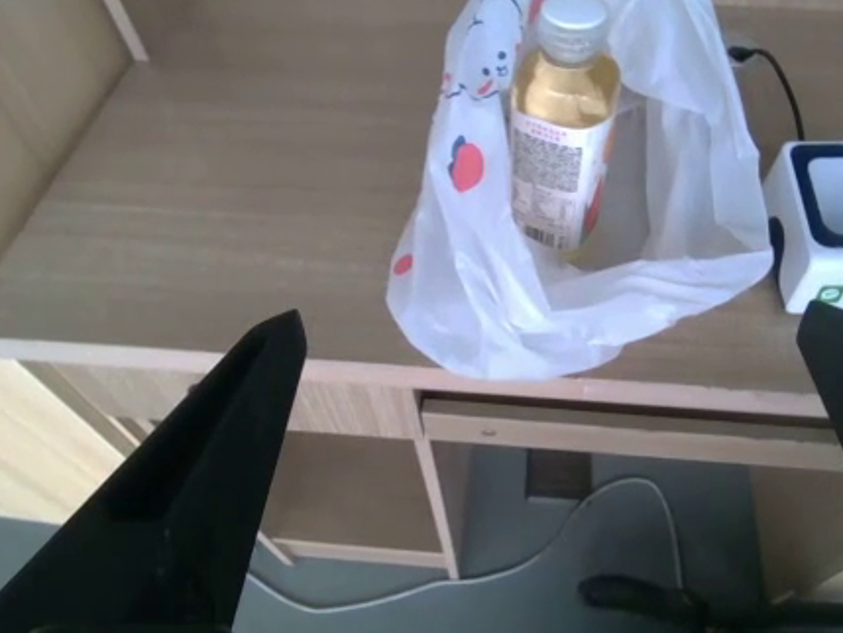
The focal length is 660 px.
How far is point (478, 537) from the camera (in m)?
1.06
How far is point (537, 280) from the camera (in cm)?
32.9
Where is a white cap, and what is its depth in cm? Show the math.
Pixel: (561, 26)
Edges: (537, 27), (606, 27)
Apparent size = 606 − 537 = 69 px
Actual size ≈ 3.7 cm
Distance from the camera = focal length × actual size / apparent size = 660 × 3.7 / 69 = 35.4 cm
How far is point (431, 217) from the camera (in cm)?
40.5
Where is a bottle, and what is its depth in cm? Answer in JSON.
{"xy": [564, 89], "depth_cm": 36.8}
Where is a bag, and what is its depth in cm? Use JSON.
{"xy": [509, 315], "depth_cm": 34.9}
